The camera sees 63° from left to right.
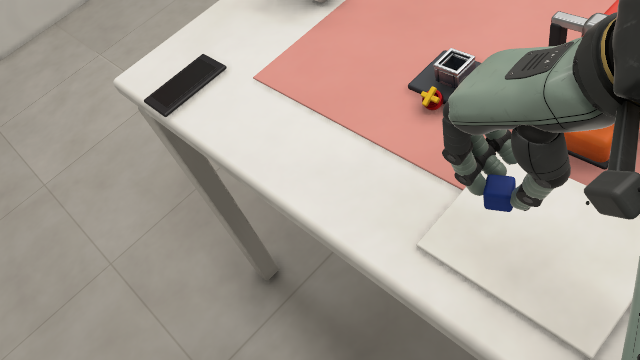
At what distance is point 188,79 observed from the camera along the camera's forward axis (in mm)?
975

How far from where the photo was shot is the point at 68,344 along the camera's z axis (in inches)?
63.81

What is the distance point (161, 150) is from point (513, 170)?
5.452ft

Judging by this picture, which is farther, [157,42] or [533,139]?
[157,42]

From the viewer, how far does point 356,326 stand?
141.3 cm

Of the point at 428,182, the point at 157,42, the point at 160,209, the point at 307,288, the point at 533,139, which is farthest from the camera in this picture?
the point at 157,42

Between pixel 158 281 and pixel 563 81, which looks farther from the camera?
pixel 158 281

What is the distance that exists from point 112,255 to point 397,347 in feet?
3.378

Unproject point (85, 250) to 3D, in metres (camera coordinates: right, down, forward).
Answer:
(-0.824, 0.248, 1.848)

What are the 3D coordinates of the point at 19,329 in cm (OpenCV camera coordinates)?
(-97.6, 48.5, 170.7)

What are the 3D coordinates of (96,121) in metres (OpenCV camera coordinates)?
(-0.983, -0.257, 2.312)

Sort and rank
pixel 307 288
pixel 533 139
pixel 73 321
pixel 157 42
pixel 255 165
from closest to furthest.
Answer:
pixel 533 139 < pixel 255 165 < pixel 307 288 < pixel 73 321 < pixel 157 42

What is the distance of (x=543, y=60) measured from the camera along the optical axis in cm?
36.1

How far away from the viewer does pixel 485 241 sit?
24.31 inches

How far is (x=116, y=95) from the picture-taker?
239.7 cm

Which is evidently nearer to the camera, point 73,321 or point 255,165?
point 255,165

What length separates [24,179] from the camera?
2190 mm

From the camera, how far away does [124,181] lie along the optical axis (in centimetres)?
201.9

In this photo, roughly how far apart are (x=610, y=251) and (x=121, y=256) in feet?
5.182

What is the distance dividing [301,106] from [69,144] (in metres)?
1.746

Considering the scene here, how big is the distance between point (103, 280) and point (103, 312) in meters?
0.122

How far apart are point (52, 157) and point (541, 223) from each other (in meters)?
2.144

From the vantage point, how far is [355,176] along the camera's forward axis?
0.740 m
